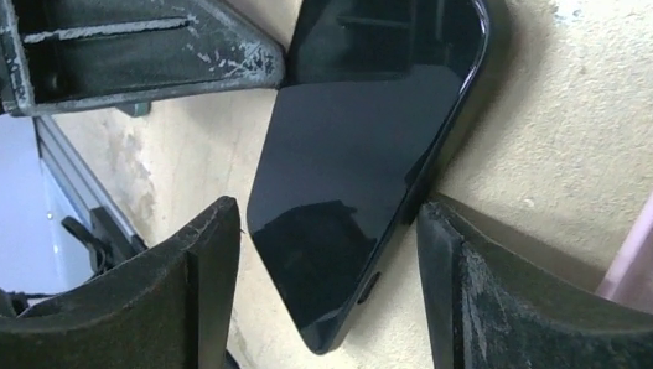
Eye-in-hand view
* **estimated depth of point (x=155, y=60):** 17.2 centimeters.
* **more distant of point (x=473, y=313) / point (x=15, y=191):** Point (x=15, y=191).
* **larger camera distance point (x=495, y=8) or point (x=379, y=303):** Point (x=379, y=303).
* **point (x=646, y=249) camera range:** 10.7 centimeters.
